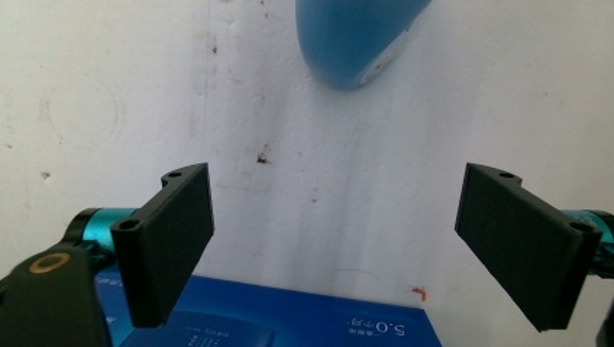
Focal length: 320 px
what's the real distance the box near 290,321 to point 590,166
Estimated: 8.1 inches.

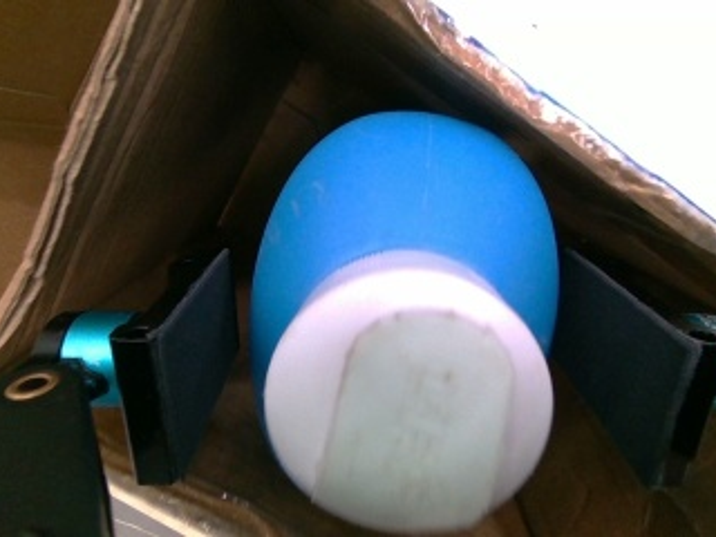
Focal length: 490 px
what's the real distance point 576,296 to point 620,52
Estimated: 7.1 inches.

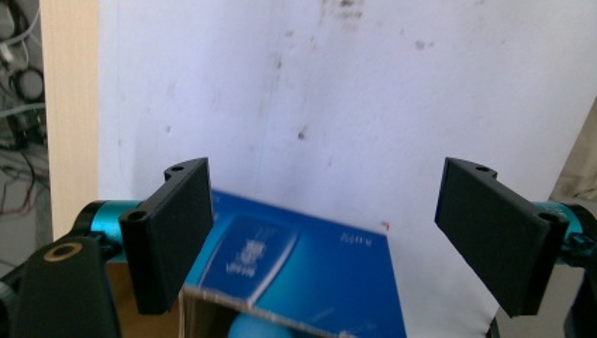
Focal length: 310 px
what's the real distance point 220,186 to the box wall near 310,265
Estimated: 6.1 inches.

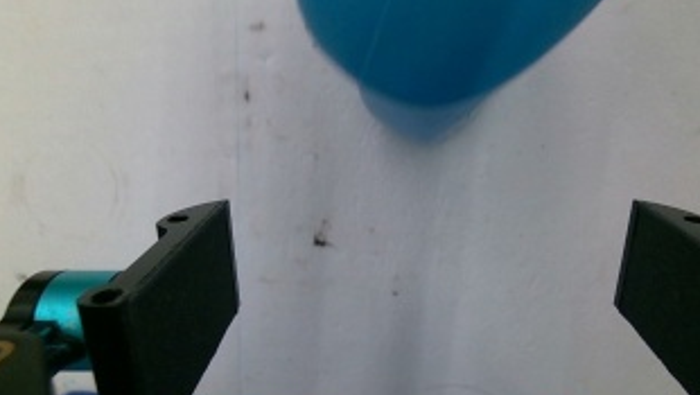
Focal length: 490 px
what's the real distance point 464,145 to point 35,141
Estimated: 8.2 inches.

